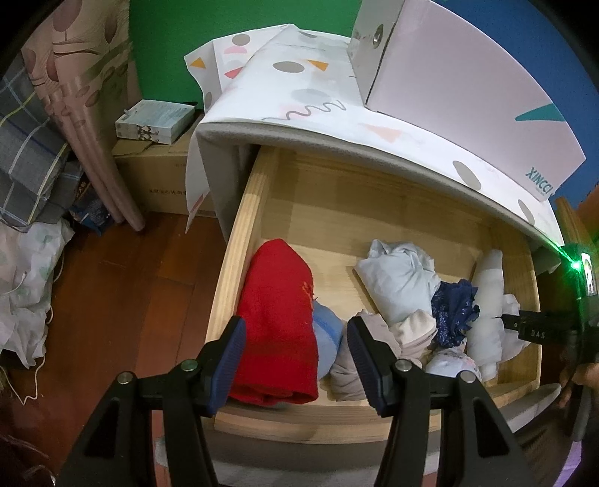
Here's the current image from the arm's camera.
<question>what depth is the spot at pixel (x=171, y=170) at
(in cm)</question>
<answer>42.9</answer>
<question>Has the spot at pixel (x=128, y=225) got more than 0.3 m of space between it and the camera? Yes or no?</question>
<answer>Yes</answer>
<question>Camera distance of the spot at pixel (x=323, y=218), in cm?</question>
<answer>27.0</answer>
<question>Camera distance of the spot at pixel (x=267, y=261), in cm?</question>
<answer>17.5</answer>
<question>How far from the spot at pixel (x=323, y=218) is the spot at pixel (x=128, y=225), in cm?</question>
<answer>62.0</answer>
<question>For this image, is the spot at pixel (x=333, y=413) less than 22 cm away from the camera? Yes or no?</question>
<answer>Yes</answer>
